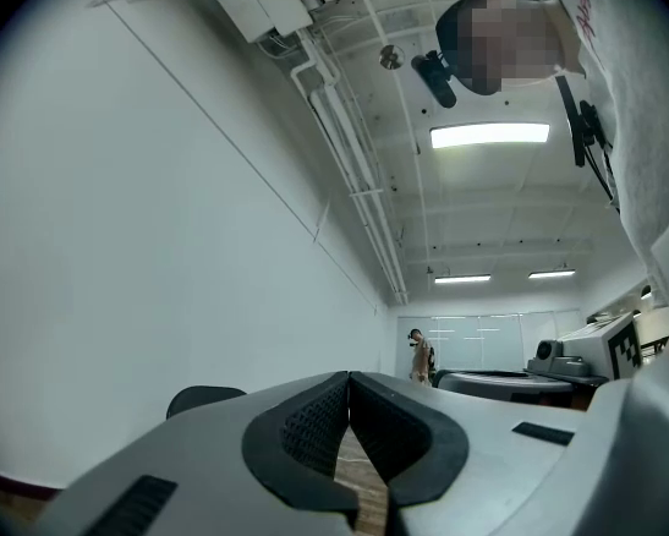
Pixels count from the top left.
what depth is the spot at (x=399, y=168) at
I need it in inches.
91.5 in

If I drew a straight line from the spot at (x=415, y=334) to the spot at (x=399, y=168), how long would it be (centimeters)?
253.3 cm

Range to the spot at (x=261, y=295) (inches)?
44.6 in

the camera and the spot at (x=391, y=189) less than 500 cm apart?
Yes

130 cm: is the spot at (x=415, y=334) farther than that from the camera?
Yes

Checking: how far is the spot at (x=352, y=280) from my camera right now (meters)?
2.481 m

